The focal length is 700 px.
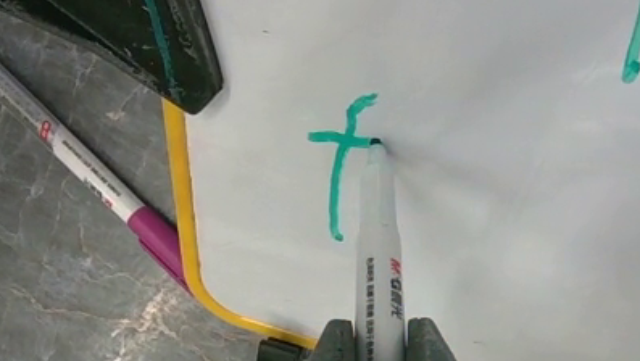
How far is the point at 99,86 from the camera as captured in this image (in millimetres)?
288

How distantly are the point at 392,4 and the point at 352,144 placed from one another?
0.04 metres

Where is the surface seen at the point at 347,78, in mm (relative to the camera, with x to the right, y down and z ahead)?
(7, -23, 164)

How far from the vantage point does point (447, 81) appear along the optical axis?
155 millimetres

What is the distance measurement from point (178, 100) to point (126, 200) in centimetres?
10.5

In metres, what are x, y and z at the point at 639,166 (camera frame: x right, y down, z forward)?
(0.072, -0.003, 0.152)

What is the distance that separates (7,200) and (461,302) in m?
0.19

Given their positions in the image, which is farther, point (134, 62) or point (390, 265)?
point (134, 62)

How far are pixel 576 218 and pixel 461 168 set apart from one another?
0.101 ft

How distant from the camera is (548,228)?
170mm

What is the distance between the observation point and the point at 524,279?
7.21 inches

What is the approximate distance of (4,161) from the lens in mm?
291

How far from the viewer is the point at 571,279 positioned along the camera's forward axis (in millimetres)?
178

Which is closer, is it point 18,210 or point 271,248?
point 271,248

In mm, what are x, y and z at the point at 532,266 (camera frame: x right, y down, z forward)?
(57, 23, 180)

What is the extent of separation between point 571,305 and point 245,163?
9.7cm

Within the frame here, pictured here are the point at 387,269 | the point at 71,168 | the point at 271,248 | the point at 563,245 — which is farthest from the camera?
the point at 71,168

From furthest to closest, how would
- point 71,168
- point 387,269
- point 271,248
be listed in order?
point 71,168 → point 271,248 → point 387,269

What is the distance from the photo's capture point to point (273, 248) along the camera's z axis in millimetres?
215

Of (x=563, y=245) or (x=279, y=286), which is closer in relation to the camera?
(x=563, y=245)

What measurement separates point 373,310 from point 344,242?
0.221ft

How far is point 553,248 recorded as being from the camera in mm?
173

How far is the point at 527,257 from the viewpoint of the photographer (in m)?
0.18
